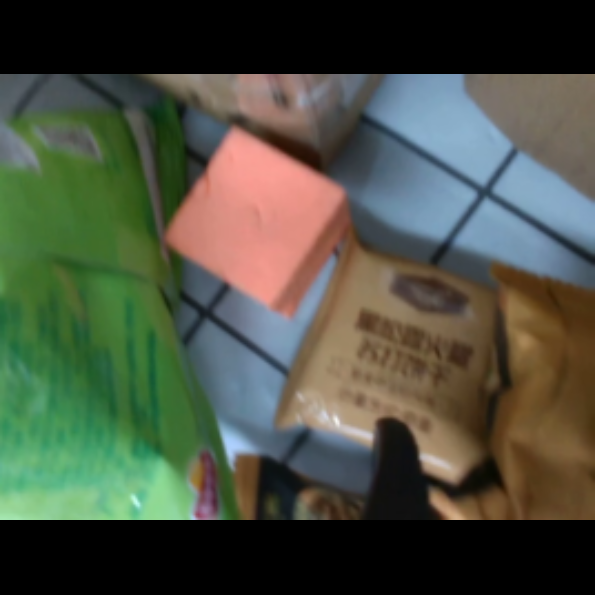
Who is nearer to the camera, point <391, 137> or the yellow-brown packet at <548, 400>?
The yellow-brown packet at <548, 400>.

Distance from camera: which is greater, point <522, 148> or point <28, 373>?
Point <522, 148>.

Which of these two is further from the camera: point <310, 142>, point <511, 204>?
Point <511, 204>.

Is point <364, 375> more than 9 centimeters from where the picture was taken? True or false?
True.

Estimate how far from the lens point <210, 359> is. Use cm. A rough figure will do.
18 centimeters.

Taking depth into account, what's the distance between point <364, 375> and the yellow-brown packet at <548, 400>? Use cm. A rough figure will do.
4 centimeters.

